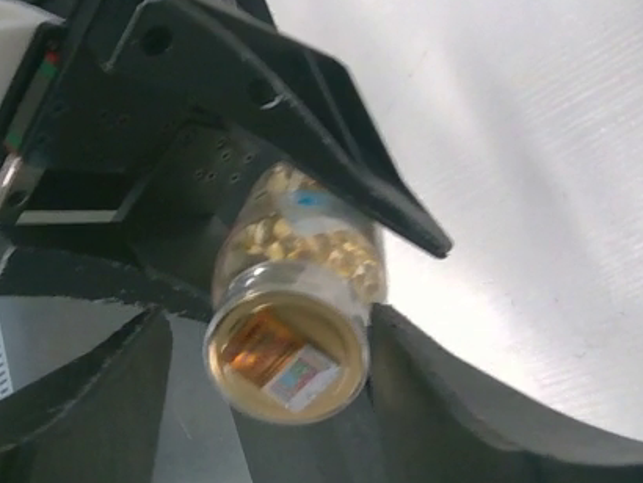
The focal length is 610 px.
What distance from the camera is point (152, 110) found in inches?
6.84

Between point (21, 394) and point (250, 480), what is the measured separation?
16.97 inches

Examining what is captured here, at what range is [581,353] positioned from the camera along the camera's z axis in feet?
1.173

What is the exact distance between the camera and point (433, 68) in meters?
0.414

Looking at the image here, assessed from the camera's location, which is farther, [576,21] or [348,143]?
[576,21]

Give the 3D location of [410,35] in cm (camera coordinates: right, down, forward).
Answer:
(6.0, -14.1, 42.5)

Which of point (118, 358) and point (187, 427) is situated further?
point (187, 427)

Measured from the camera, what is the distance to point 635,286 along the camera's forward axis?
0.343 metres

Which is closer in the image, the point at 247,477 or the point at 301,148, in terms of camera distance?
the point at 301,148

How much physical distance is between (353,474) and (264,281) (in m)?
0.330

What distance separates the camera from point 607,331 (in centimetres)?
35.0

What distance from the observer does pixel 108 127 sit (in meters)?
0.167

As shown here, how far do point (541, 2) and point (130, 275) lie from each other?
31.1 centimetres

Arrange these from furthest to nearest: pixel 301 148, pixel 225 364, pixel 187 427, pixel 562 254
pixel 187 427 → pixel 562 254 → pixel 301 148 → pixel 225 364

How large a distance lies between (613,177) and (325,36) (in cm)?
22.9

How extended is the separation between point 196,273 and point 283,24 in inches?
13.43

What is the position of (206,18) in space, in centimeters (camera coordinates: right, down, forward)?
(-2.8, -5.3, 14.4)

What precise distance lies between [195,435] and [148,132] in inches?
15.68

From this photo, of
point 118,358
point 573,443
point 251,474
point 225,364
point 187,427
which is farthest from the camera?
point 187,427

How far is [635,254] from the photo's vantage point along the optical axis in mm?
344

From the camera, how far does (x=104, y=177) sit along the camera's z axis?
0.635 ft

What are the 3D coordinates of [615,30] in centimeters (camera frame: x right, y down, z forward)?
(16.4, -11.8, 35.4)

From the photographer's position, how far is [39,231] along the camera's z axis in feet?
0.557
